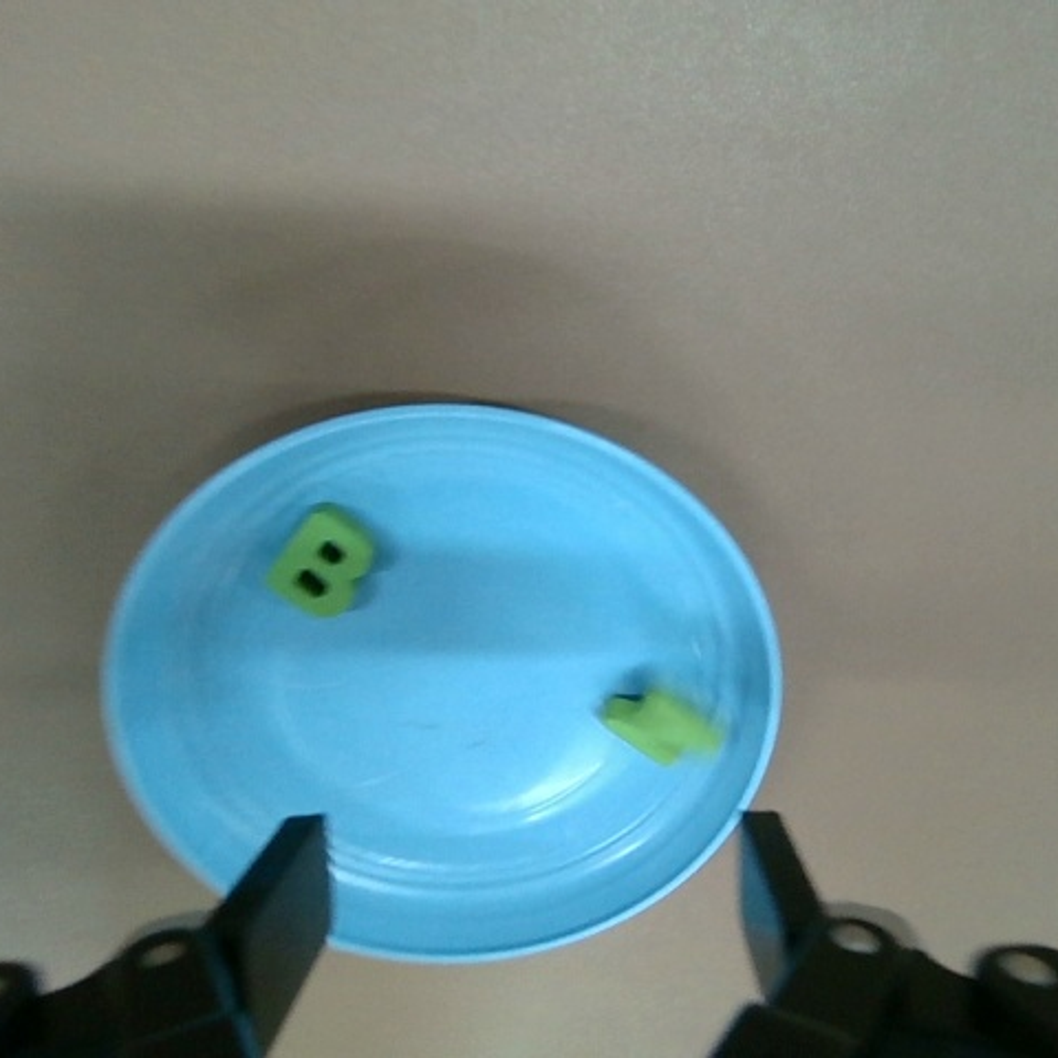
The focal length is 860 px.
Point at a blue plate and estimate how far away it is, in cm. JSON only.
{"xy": [552, 578], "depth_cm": 26.1}
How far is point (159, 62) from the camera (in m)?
0.202
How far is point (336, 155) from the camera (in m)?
0.214
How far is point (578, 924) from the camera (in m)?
0.293
